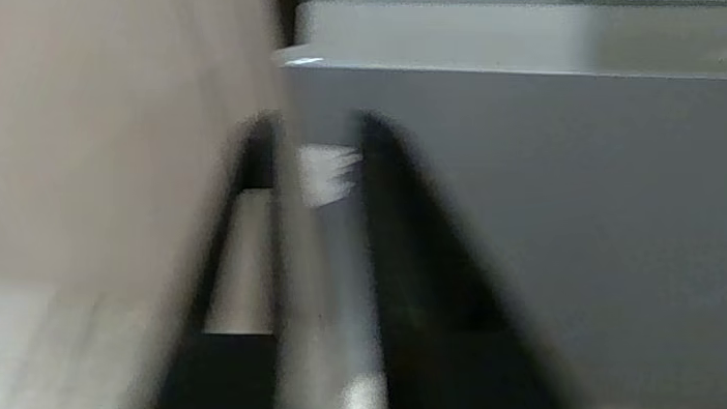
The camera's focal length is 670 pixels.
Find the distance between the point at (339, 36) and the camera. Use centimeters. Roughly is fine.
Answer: 42 centimeters
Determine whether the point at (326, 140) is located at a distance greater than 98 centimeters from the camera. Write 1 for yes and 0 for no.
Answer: 0
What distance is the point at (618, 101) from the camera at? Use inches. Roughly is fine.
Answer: 17 inches
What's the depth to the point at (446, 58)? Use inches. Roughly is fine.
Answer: 16 inches
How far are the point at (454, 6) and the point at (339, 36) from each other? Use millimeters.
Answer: 78 millimeters
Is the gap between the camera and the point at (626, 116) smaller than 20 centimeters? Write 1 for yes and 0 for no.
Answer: 0
